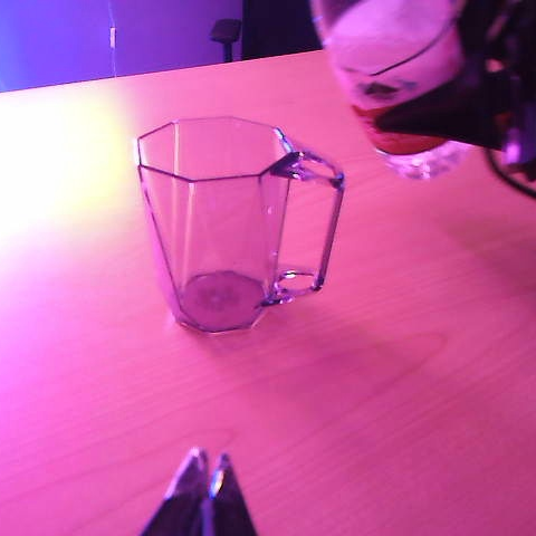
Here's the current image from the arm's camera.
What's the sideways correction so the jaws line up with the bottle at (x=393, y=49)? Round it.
right by 8 cm
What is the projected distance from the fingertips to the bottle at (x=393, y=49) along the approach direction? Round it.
23 cm
